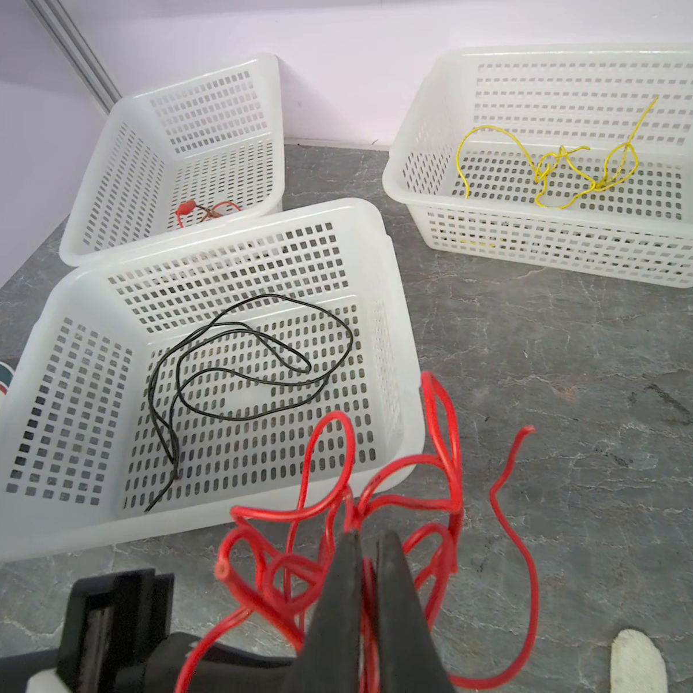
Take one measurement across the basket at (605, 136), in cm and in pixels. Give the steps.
Physical size ≈ 25.2 cm
Edges: (605, 47), (605, 275)
Size in the image = 275 - 47 = 228 px
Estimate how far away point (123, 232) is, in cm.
51.9
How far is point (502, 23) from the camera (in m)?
0.46
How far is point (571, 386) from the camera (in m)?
0.36
